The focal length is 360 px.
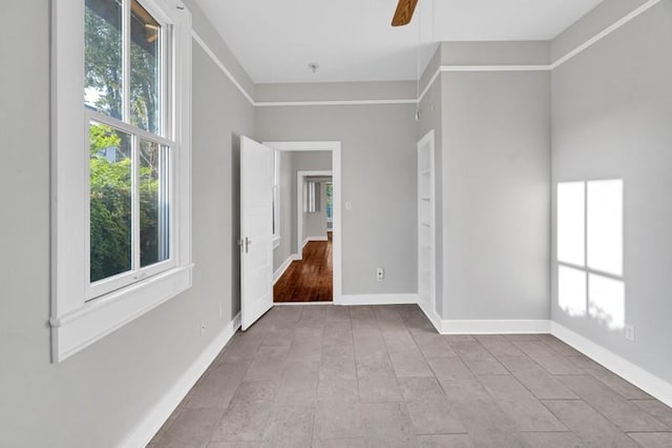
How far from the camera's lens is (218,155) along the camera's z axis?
10.7 ft

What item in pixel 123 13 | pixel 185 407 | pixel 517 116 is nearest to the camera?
pixel 123 13

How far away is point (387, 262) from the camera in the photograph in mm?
4645

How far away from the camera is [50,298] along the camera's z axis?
1306 millimetres

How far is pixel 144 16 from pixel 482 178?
3053mm

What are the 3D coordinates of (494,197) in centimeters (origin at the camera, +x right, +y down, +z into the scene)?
(157, -27, 355)

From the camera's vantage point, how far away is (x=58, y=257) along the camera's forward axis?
132cm

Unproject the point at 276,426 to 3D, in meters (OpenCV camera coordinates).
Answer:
(-0.35, 1.18, 2.09)

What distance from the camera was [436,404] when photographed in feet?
7.56

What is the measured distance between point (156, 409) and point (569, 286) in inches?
135

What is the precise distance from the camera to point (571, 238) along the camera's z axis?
3.24 m

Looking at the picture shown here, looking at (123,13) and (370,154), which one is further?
(370,154)

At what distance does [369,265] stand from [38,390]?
3.70 metres

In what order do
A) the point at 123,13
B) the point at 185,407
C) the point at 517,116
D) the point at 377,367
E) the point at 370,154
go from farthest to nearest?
the point at 370,154, the point at 517,116, the point at 377,367, the point at 185,407, the point at 123,13

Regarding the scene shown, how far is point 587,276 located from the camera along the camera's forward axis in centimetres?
304

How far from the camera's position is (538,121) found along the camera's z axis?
3527mm

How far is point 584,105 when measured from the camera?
3.05 metres

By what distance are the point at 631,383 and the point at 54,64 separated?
3.78 metres

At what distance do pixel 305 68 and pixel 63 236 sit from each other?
343 centimetres

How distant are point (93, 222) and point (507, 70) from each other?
3.70 m

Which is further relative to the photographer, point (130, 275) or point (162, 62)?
point (162, 62)

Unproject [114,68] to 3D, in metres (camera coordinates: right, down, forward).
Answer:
(-1.09, -0.76, 1.76)

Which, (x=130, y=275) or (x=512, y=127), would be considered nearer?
(x=130, y=275)
